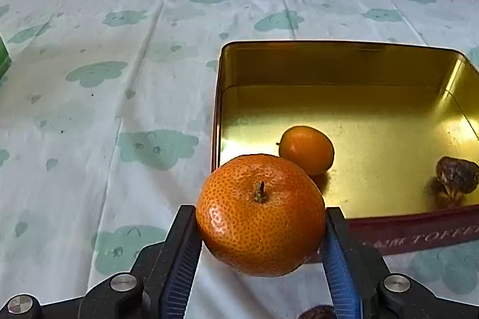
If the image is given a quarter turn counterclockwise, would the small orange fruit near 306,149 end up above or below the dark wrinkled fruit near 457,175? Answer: below
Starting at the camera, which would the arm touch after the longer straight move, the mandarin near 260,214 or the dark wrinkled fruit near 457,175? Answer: the dark wrinkled fruit
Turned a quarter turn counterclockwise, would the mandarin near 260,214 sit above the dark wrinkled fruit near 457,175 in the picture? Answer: no
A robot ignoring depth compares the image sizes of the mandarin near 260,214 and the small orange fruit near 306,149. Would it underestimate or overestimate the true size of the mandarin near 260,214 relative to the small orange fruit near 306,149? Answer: overestimate
